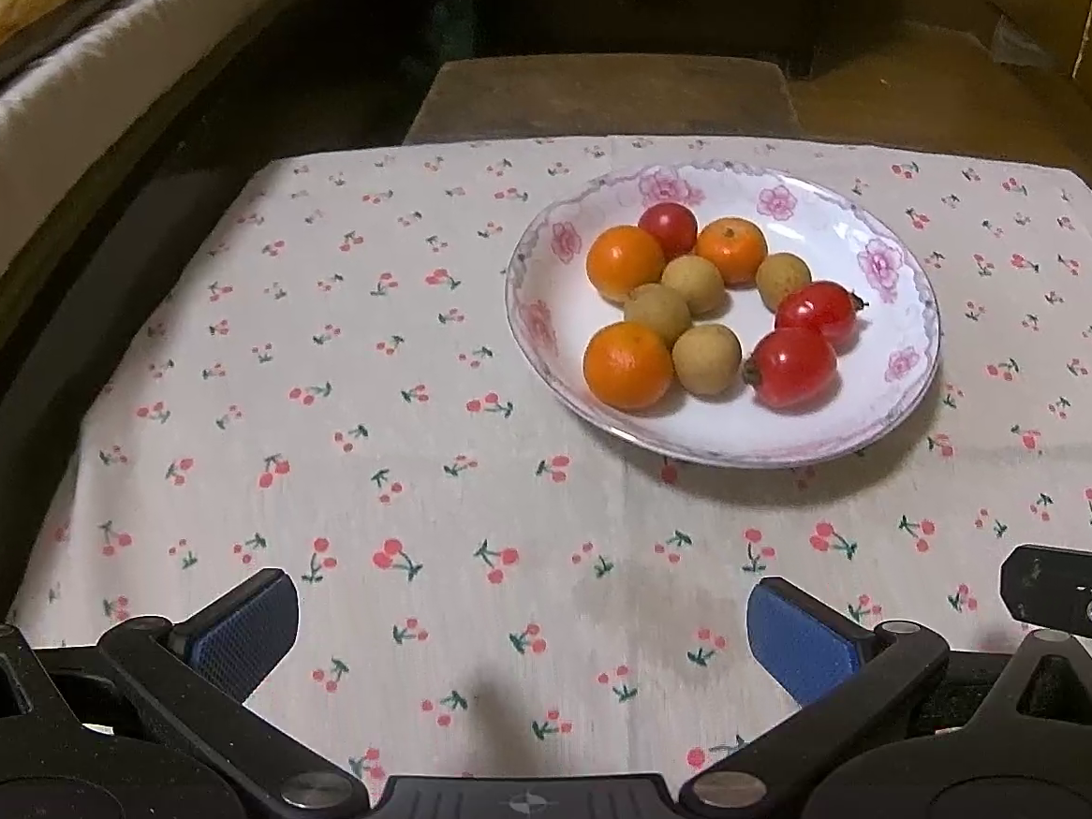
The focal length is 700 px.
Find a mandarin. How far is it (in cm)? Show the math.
Location: (625, 366)
Endpoints: (582, 366), (672, 366)
Apparent span = 672 - 582 = 90 px
Actual span: about 3.4 cm
Depth = focal length * actual span / apparent span = 700 * 3.4 / 90 = 26.4 cm
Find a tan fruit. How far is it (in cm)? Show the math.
Location: (708, 353)
Endpoints: (702, 324), (714, 396)
Apparent span = sqrt((714 - 702)^2 + (396 - 324)^2) = 73 px
Actual span: about 2.9 cm
Depth = focal length * actual span / apparent span = 700 * 2.9 / 73 = 27.8 cm
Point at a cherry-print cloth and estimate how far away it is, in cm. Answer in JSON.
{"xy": [526, 593], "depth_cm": 24.1}
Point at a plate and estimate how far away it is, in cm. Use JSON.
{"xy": [557, 311], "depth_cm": 30.3}
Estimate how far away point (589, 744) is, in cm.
20.8
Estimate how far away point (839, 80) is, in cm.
98.0
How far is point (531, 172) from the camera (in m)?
0.40
